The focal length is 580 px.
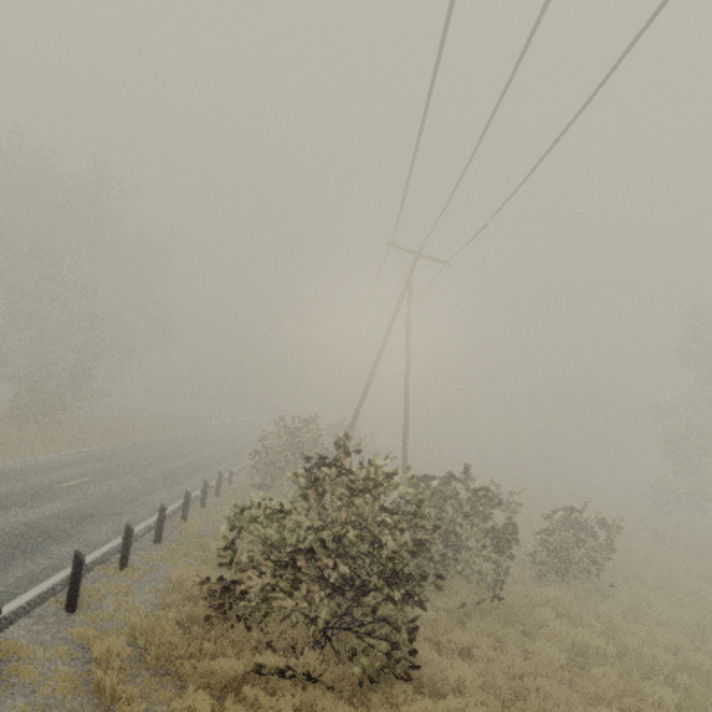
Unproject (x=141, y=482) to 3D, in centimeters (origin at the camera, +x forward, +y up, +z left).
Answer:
(2078, -487, 823)

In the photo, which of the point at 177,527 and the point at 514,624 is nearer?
the point at 514,624

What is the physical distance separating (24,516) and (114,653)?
789 cm

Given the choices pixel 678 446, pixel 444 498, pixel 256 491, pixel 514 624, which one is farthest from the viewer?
pixel 678 446

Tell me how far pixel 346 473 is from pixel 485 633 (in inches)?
237

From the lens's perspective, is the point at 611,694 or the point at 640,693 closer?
the point at 611,694

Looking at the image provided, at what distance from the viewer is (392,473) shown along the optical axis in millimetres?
8282

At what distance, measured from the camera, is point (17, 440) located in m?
25.2

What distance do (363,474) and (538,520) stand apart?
78.9 ft

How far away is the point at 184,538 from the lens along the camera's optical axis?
15.3 meters

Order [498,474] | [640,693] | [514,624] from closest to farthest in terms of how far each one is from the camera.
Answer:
[640,693] < [514,624] < [498,474]

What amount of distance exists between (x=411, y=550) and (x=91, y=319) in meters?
33.3

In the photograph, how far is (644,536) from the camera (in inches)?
1245

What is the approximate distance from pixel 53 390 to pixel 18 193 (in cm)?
1144

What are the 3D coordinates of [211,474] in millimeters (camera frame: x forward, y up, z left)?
(26156, -5683, 6887)

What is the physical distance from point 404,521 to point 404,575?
145 centimetres

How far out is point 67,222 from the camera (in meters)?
34.9

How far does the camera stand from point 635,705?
1044 centimetres

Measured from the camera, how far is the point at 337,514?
9.36 meters

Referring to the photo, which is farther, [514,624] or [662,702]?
[514,624]
